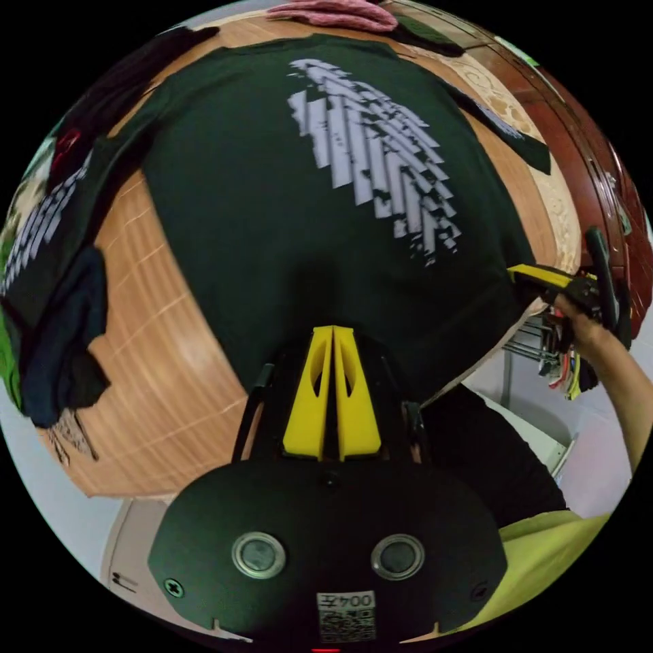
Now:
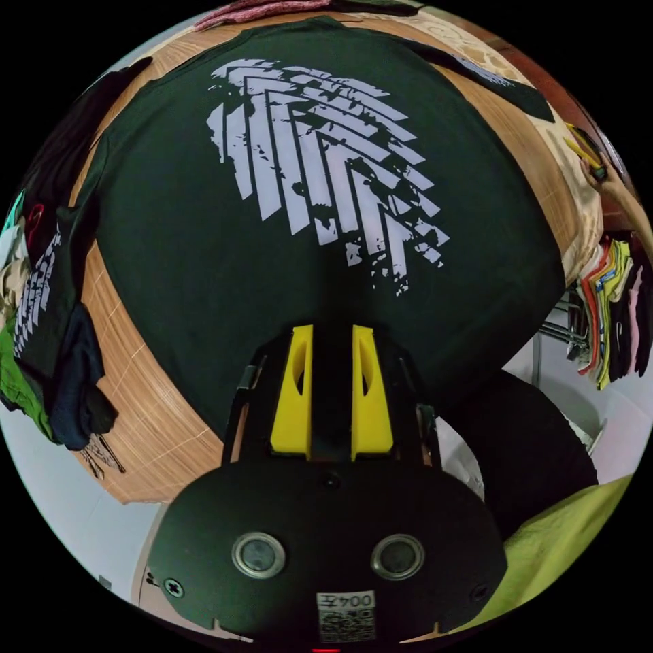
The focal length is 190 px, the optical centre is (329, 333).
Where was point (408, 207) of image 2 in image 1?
[436, 207]
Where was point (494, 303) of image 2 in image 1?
[489, 288]
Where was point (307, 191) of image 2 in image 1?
[372, 177]
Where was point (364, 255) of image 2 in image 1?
[407, 231]
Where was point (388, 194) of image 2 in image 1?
[424, 195]
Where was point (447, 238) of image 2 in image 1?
[459, 233]
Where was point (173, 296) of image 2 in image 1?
[230, 228]
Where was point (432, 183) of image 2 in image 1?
[452, 195]
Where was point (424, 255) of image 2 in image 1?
[444, 242]
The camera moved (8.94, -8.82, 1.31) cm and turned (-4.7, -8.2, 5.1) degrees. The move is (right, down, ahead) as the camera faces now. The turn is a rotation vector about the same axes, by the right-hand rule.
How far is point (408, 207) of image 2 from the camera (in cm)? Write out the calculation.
Same point in image 1: (436, 207)
Lens distortion: too large to triangulate
Depth by eye ≈ 17.6 cm
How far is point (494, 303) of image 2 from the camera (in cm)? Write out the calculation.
Same point in image 1: (489, 288)
Lens distortion: too large to triangulate
Depth by eye ≈ 20.8 cm
